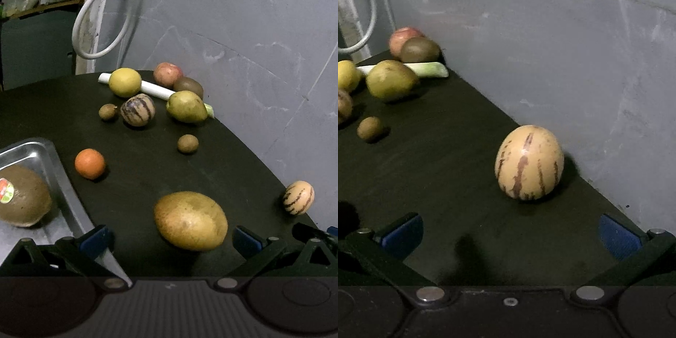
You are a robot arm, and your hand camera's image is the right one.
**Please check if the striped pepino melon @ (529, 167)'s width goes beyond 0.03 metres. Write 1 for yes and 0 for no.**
1

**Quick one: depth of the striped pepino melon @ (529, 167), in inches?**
7.0 inches

